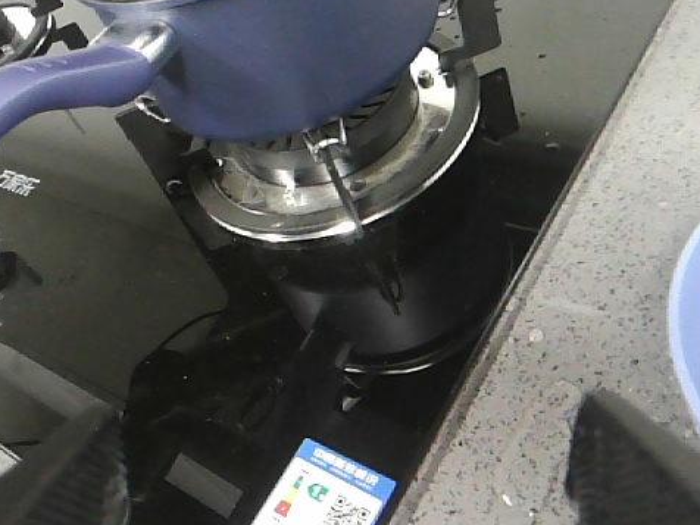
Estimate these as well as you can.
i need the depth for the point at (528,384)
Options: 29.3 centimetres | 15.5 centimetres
29.3 centimetres
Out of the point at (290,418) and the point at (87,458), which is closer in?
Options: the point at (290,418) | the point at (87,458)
the point at (87,458)
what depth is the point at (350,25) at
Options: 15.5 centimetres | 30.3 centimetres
30.3 centimetres
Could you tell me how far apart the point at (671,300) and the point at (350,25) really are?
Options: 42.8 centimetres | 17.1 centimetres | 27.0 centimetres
17.1 centimetres
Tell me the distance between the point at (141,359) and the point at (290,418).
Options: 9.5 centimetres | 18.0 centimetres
9.5 centimetres
